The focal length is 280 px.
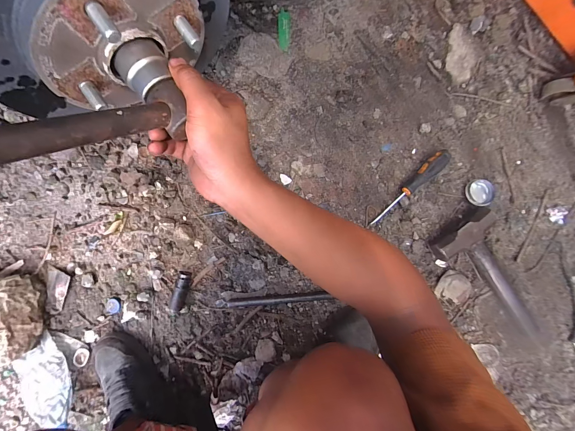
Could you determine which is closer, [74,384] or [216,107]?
[216,107]

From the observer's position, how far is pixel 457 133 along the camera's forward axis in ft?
1.806

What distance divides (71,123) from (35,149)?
25 millimetres

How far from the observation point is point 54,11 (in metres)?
0.182

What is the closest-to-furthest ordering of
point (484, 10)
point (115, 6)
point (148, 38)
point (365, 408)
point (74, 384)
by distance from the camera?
point (365, 408)
point (115, 6)
point (148, 38)
point (484, 10)
point (74, 384)

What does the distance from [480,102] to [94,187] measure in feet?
2.659

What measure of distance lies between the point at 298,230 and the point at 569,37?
0.670 m

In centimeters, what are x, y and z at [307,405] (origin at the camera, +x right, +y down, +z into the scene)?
(1.3, 12.0, 17.5)

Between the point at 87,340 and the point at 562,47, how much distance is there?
44.21 inches

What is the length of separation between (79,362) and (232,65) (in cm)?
69.7

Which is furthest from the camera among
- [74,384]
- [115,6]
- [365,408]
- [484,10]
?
[74,384]

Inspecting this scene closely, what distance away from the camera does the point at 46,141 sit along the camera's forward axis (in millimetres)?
162

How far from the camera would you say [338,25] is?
53.9cm

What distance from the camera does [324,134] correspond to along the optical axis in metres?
0.554

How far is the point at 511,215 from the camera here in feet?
1.825

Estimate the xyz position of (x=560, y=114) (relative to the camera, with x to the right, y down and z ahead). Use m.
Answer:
(0.540, -0.199, 0.550)

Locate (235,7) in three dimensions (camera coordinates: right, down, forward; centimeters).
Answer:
(-10.2, -40.7, 53.9)

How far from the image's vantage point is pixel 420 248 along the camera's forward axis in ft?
1.829

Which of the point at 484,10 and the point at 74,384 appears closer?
the point at 484,10

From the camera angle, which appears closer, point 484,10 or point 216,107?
point 216,107

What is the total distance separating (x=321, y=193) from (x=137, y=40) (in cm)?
39.4

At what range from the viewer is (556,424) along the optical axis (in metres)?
0.568

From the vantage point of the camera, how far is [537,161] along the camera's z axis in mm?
555
